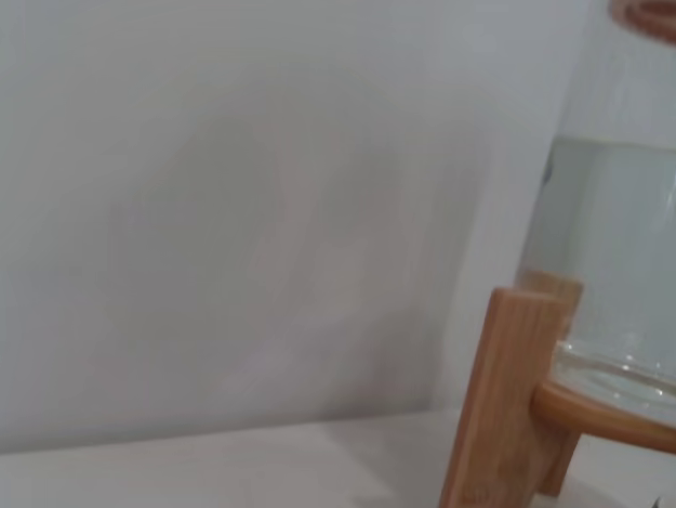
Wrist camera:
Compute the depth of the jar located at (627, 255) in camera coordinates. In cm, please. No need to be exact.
31 centimeters

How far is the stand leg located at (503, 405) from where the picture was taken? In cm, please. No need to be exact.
31 centimeters

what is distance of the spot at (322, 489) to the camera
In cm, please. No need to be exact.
38 centimeters

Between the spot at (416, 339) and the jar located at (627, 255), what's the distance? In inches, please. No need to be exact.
10 inches

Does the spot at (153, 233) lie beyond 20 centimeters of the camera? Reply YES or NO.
YES

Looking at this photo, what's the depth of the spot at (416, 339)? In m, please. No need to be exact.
0.54 meters

